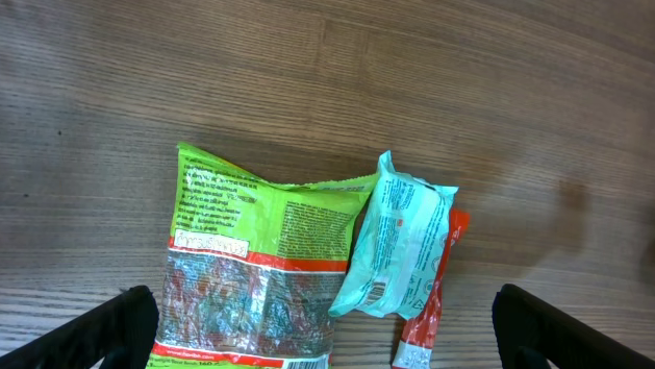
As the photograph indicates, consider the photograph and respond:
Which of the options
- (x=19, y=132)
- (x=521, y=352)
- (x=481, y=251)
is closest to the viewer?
(x=521, y=352)

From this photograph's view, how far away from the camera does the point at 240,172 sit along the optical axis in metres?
0.23

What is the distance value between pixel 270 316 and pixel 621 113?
15.98 inches

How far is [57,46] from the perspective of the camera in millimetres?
218

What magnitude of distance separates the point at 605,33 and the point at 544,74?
9.0cm

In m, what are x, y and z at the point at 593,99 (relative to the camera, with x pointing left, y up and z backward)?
(-0.272, 0.087, -0.342)

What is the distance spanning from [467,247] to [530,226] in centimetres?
7.5

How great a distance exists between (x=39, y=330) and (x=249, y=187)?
0.17m

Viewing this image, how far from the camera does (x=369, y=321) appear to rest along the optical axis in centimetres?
28.6

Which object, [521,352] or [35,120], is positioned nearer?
[521,352]

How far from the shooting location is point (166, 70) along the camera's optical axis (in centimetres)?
23.6

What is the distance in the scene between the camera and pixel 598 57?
34.1 cm

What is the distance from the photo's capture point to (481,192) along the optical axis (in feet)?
1.02

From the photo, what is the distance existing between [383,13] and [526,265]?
27.0 centimetres

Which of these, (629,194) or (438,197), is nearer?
(438,197)

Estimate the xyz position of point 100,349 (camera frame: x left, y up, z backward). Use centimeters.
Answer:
(4.9, -3.6, -7.2)

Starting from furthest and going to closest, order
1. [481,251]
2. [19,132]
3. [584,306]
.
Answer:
[584,306], [481,251], [19,132]

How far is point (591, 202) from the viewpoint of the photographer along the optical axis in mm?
348

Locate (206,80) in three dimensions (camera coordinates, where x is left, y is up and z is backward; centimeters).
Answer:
(8.7, 7.5, -24.4)

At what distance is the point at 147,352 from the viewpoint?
9.1cm

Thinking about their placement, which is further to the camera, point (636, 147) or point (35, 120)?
point (636, 147)

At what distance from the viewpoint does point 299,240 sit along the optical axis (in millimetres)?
236

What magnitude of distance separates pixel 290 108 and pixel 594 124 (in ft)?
1.03
